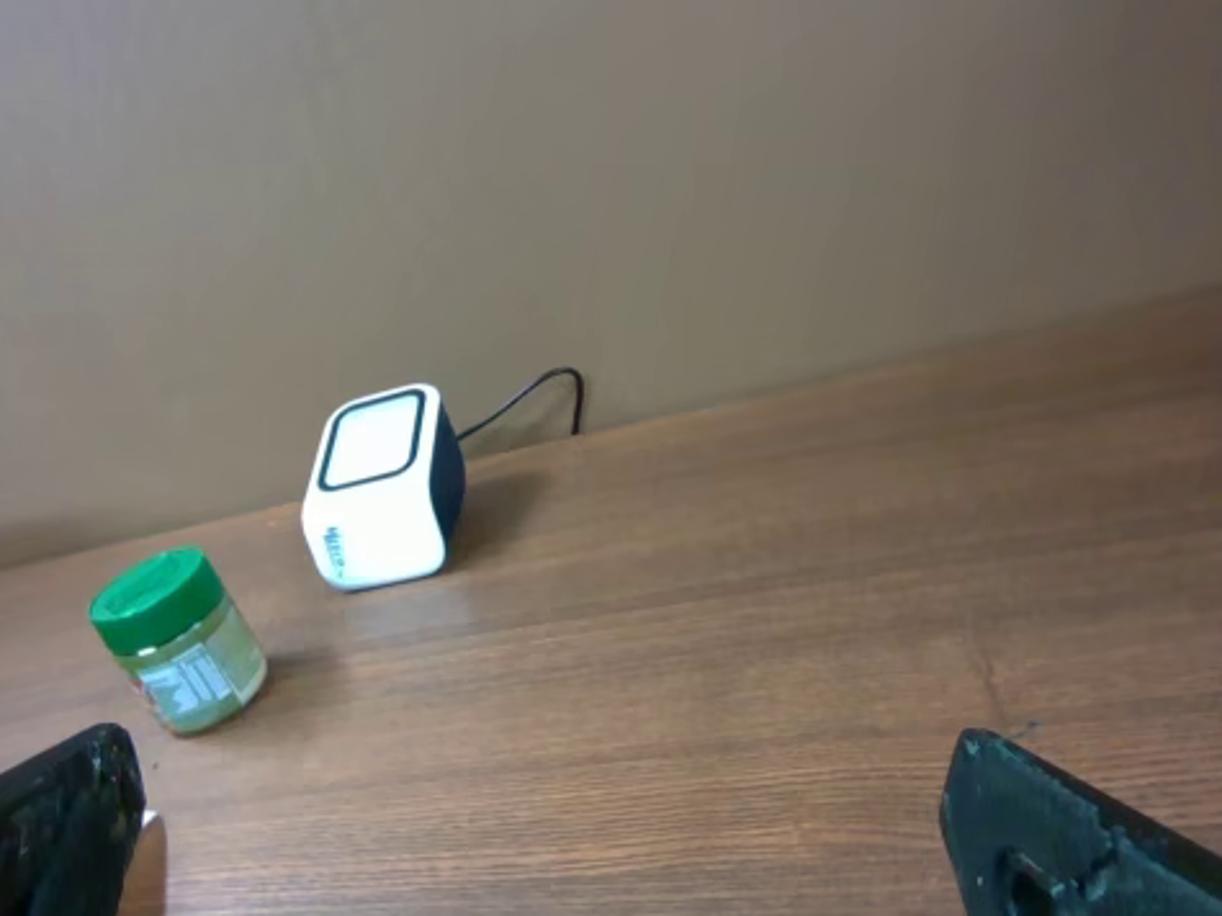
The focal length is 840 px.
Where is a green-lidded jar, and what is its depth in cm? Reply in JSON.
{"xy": [165, 616], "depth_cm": 42.5}
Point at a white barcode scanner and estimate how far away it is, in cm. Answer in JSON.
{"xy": [387, 474], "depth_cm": 52.3}
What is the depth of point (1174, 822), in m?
0.25
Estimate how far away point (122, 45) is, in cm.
56.8
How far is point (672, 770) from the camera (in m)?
0.33
